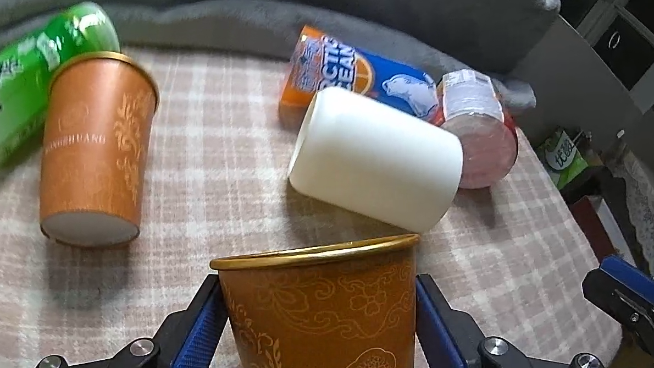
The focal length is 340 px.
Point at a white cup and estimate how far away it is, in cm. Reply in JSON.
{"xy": [367, 158], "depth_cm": 18.5}
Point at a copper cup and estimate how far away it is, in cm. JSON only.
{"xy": [321, 319], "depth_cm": 8.1}
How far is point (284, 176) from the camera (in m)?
0.23
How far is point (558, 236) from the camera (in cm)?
32.8
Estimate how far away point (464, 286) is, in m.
0.23
